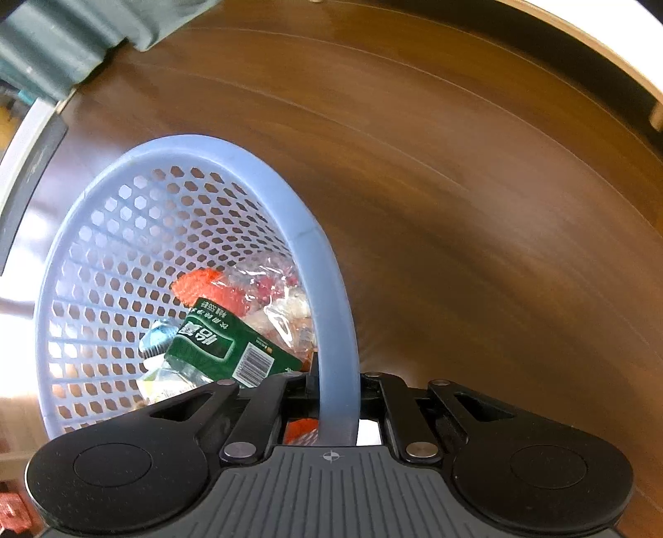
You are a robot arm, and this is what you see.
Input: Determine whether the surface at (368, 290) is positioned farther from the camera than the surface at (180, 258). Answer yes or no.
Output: Yes
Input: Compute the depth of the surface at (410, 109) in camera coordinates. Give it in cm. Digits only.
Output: 33.5
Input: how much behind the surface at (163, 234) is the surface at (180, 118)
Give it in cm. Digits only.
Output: 23.6
